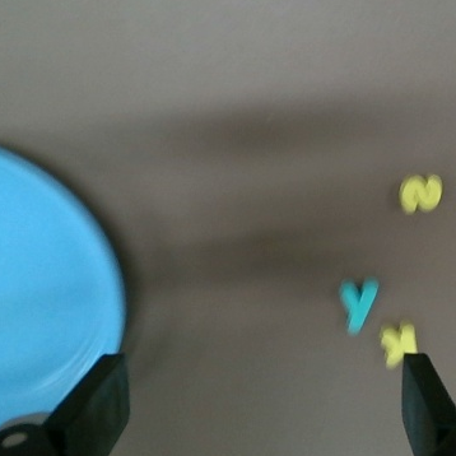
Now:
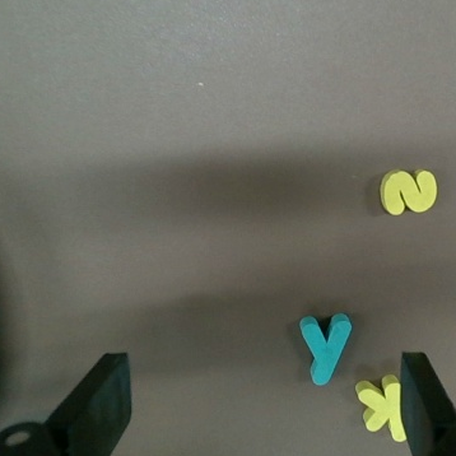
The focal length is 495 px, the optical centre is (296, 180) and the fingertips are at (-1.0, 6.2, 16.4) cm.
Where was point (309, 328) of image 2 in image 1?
[347, 291]
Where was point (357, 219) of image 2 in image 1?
[382, 212]
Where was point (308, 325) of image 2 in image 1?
[346, 288]
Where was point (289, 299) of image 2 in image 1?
[332, 264]
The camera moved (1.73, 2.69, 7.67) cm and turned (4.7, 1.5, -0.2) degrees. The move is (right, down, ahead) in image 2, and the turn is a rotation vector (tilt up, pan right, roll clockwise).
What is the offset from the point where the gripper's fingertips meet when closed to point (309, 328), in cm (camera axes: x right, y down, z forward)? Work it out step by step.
In image 1: (347, 291)
Lens distortion: small
With the camera's turn undone = (347, 291) rotated by (-4.7, -1.5, 0.2) degrees = (334, 334)
Parallax in x = 334 - 309 = 25 px
Pixels from centre = 334 - 296 = 38 px
Depth = (focal length · move right - pixels from centre · move ahead) / parallax = (495 · 1.73 - 38 · 7.67) / 25 = (856.35 - 291.46) / 25 = 564.89 / 25 = 22.6 cm
Right of the camera = (x - centre x) · depth / focal length = (309 - 296) · 22.6 / 495 = 0.6 cm
Down from the camera = (y - centre y) · depth / focal length = (328 - 180) · 22.6 / 495 = 6.8 cm
Offset = (right, down, depth) - fingertips = (0.6, 6.8, 22.6) - (-1.0, 6.2, 16.4) = (1.6, 0.6, 6.2) cm
Is that point where the fingertips would close? no
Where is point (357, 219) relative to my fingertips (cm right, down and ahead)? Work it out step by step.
In image 1: (382, 212)
Lens distortion: small
With the camera's turn undone = (382, 212) rotated by (-4.7, -1.5, 0.2) degrees = (369, 253)
Parallax in y = 253 - 219 = 34 px
Pixels from centre = 253 - 180 = 73 px
Depth = (focal length · move down - pixels from centre · move ahead) / parallax = (495 · 2.69 - 73 · 7.67) / 34 = (1331.55 - 559.91) / 34 = 771.64 / 34 = 22.7 cm
Right of the camera = (x - centre x) · depth / focal length = (357 - 296) · 22.7 / 495 = 2.8 cm
Down from the camera = (y - centre y) · depth / focal length = (219 - 180) · 22.7 / 495 = 1.8 cm
Offset = (right, down, depth) - fingertips = (2.8, 1.8, 22.7) - (-1.0, 6.2, 16.4) = (3.8, -4.4, 6.3) cm
Is that point where the fingertips would close? no
